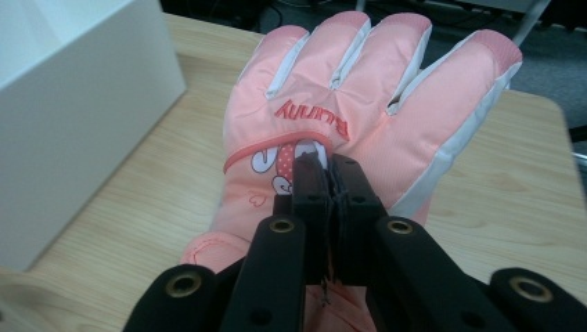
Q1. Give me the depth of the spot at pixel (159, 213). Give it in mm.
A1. 317 mm

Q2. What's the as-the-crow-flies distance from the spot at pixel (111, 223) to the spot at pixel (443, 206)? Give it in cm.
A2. 35.3 cm

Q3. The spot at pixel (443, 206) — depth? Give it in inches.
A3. 12.9 in

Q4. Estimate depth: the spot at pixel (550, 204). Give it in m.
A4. 0.333 m

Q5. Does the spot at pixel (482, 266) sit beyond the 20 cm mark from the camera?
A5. yes

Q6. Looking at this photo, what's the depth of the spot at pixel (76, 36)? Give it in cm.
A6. 25.6 cm

